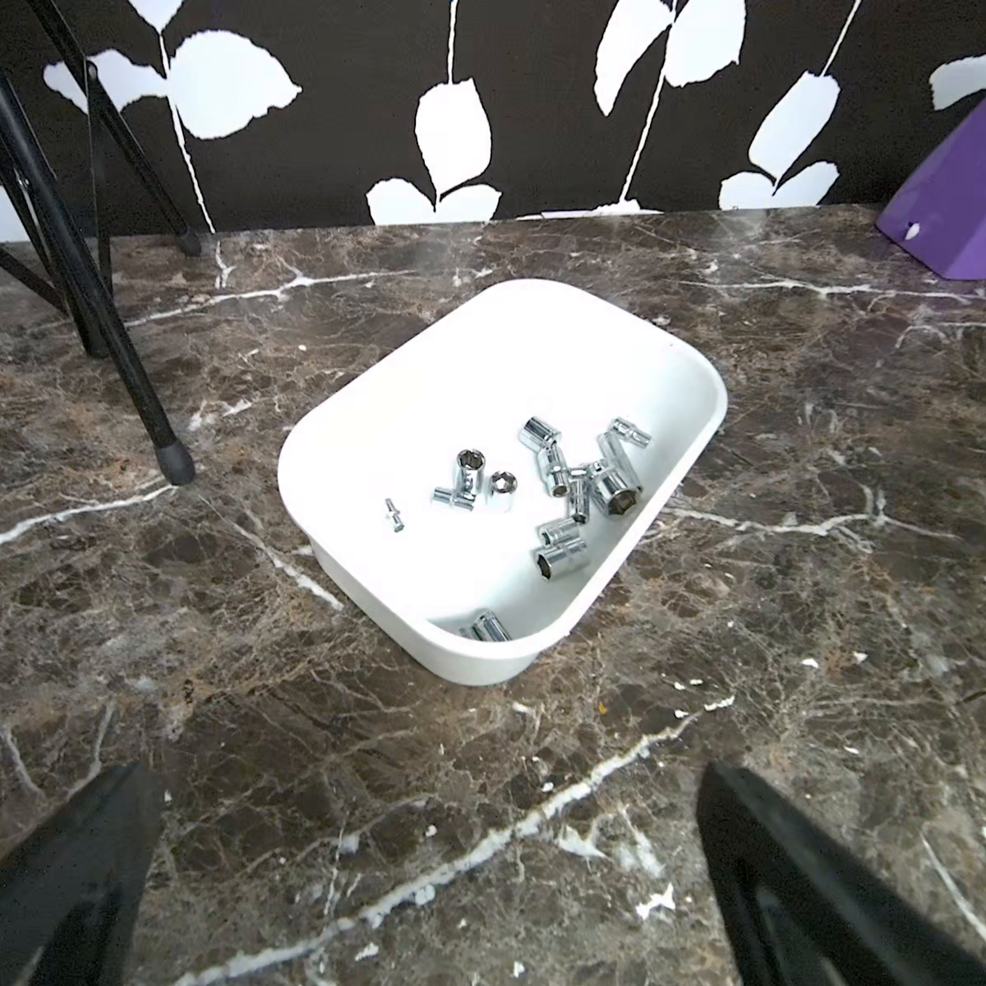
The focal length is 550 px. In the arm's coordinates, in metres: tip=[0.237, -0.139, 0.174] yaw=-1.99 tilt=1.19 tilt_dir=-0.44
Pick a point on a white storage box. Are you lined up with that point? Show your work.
White storage box: at (538, 351)
Going straight down, the gripper lands at: (411, 907)
Gap right in the image: about 0.082 m
Gap up in the image: about 0.299 m
Image right, in the arm's axes = (cos(yaw), sin(yaw)) = (cos(-1.99), sin(-1.99)) = (-0.407, -0.913)
Image up, in the arm's axes = (-sin(yaw), cos(yaw)) = (0.913, -0.407)
Move = gap right * image right + gap up * image up = 0.082 * (-0.407, -0.913) + 0.299 * (0.913, -0.407) = (0.240, -0.197) m
Target = tip + move = (0.237, -0.139) + (0.240, -0.197) = (0.477, -0.336) m
Distance to move = sqrt(0.240^2 + (-0.197)^2) = 0.310 m
Lined up (within 0.02 m)? 0.310 >= 0.02, so no
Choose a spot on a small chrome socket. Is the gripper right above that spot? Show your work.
Small chrome socket: at (637, 436)
Going straight down, the gripper lands at: (411, 907)
Gap right in the image: about 0.143 m
Gap up in the image: about 0.235 m
Image right, in the arm's axes = (cos(yaw), sin(yaw)) = (cos(-1.99), sin(-1.99)) = (-0.407, -0.913)
Image up, in the arm's axes = (-sin(yaw), cos(yaw)) = (0.913, -0.407)
Move = gap right * image right + gap up * image up = 0.143 * (-0.407, -0.913) + 0.235 * (0.913, -0.407) = (0.156, -0.226) m
Target = tip + move = (0.237, -0.139) + (0.156, -0.226) = (0.393, -0.365) m
Distance to move = sqrt(0.156^2 + (-0.226)^2) = 0.275 m
Lined up (within 0.02 m)? 0.275 >= 0.02, so no
